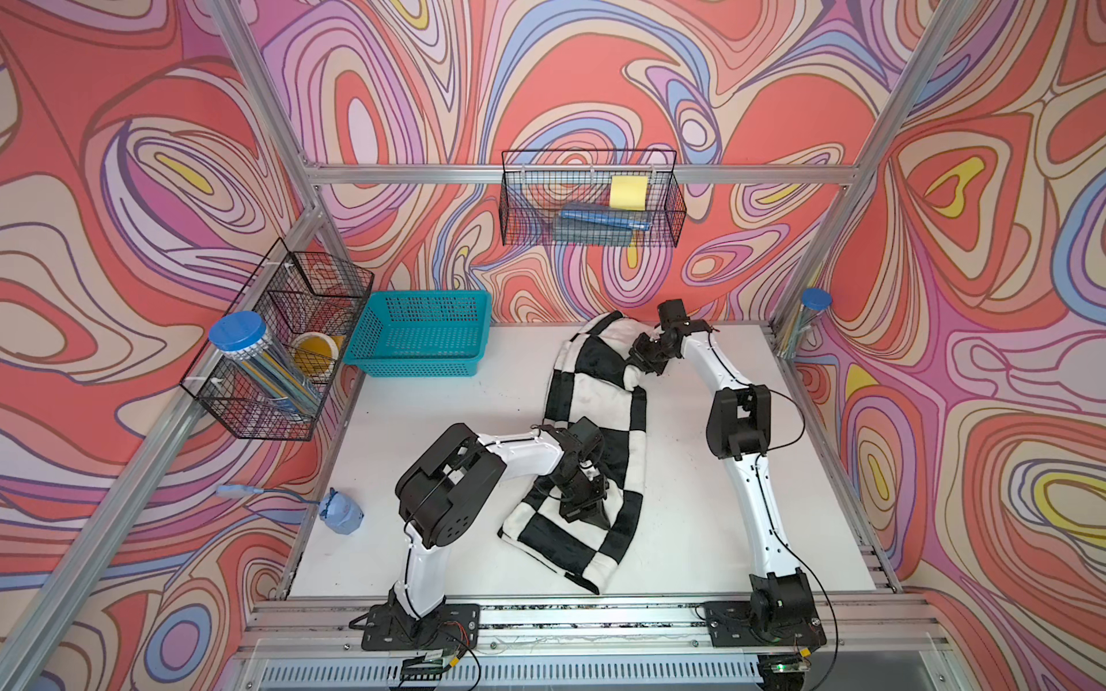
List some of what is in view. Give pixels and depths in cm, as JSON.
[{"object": "teal plastic basket", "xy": [399, 334], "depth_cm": 120.2}, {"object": "clear tube of pencils", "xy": [814, 301], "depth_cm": 102.0}]
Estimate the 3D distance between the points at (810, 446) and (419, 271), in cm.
106.5
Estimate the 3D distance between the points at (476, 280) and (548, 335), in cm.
26.5
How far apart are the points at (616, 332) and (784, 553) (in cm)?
67.4
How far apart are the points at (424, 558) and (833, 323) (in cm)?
102.6
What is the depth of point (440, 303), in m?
1.184
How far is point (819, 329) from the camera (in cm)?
108.0
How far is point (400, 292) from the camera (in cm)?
117.2
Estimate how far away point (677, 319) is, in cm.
95.5
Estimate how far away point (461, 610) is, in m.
0.764
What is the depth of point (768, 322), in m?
1.256
